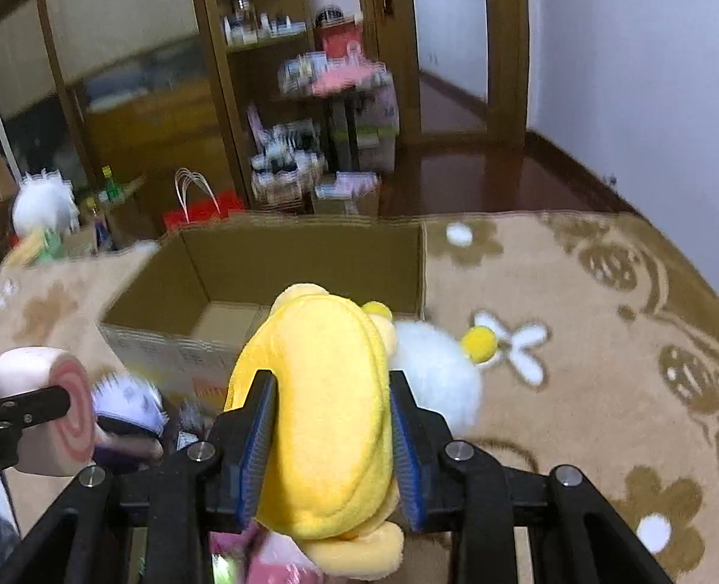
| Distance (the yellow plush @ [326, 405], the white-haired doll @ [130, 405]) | 24.0 cm |
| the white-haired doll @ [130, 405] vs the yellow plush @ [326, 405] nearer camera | The yellow plush |
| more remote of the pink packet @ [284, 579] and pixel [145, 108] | Pixel [145, 108] |
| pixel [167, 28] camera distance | 92.8 cm |
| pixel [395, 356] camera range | 12.3 cm |
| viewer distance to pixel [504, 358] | 31.2 cm |
